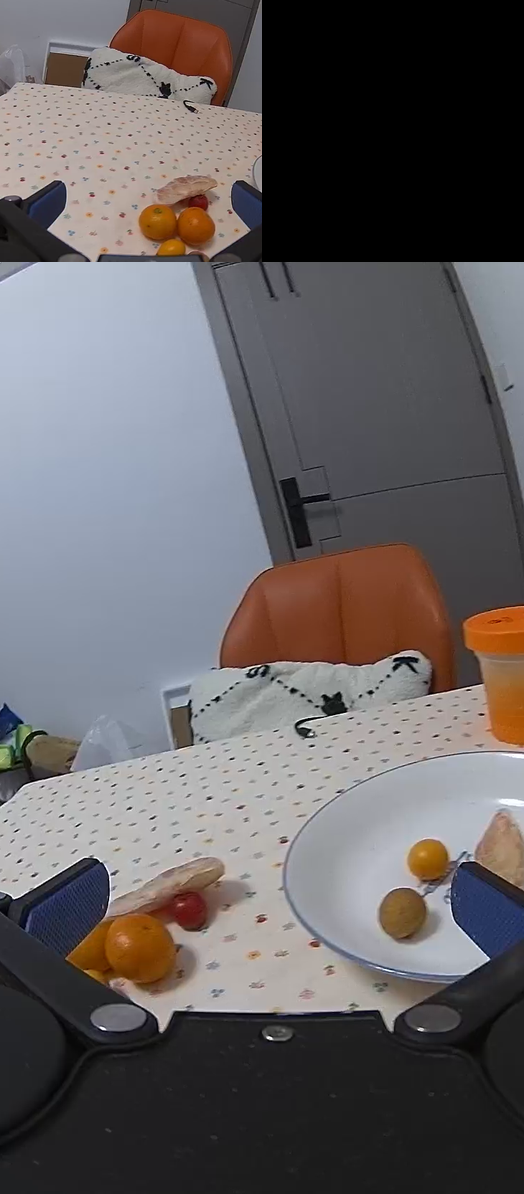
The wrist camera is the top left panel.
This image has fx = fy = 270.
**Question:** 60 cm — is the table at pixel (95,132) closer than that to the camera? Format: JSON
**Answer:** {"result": true}

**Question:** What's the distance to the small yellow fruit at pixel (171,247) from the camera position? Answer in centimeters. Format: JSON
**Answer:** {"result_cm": 23.5}

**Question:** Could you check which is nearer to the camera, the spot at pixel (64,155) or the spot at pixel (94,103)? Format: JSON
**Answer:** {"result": "spot at pixel (64,155)"}

